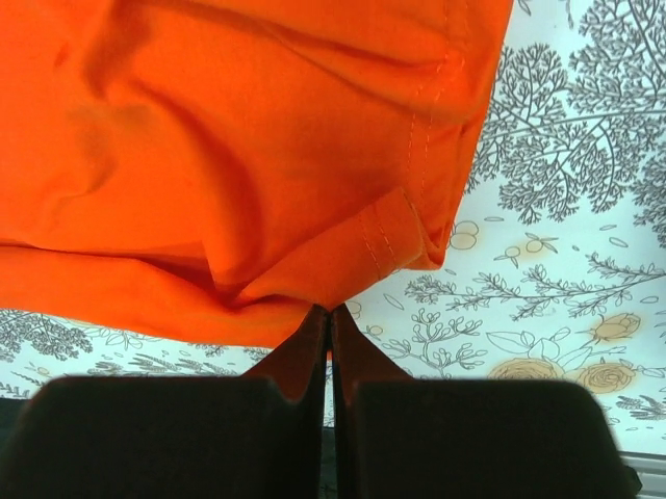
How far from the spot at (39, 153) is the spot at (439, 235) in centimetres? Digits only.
16.6

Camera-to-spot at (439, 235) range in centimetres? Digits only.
16.5

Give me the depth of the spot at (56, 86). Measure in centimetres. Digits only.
14.2

